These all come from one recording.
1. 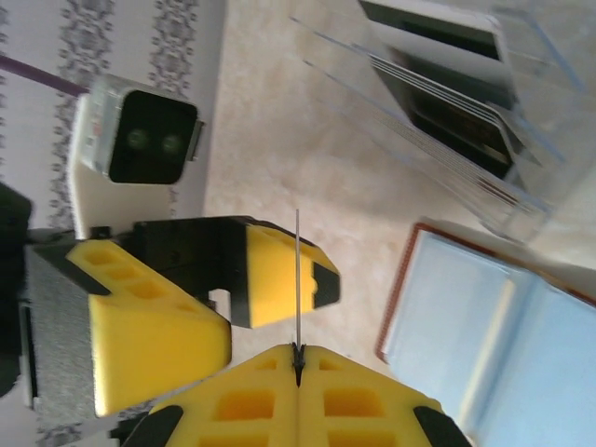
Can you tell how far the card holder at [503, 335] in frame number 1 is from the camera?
183 millimetres

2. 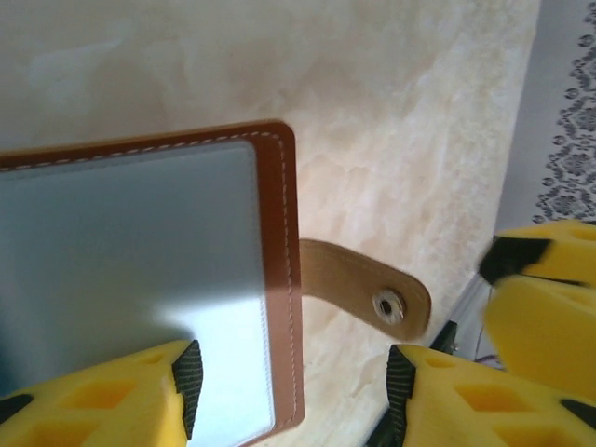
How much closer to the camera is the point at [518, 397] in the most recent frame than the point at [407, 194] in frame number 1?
194 millimetres

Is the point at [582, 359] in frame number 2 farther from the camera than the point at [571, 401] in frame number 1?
No

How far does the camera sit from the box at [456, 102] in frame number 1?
148 millimetres

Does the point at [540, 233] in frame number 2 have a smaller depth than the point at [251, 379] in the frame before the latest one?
No

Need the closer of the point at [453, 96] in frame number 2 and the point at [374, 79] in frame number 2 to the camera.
The point at [374, 79] in frame number 2

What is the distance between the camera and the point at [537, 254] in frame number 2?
109 millimetres

